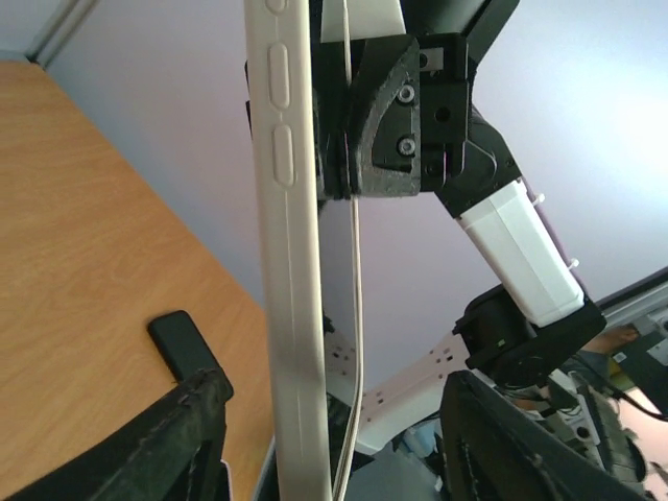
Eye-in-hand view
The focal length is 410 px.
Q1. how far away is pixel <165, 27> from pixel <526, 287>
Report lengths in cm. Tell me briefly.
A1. About 68.8 centimeters, straight-line.

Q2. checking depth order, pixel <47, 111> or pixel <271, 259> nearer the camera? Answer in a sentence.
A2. Pretty sure it's pixel <271, 259>.

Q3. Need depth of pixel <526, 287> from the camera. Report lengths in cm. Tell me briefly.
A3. Roughly 35.6 centimeters.

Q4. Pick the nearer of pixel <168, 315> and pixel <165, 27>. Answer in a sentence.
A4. Pixel <168, 315> is nearer the lens.

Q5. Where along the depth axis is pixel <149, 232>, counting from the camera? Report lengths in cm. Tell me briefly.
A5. Maybe 66.8 centimeters.

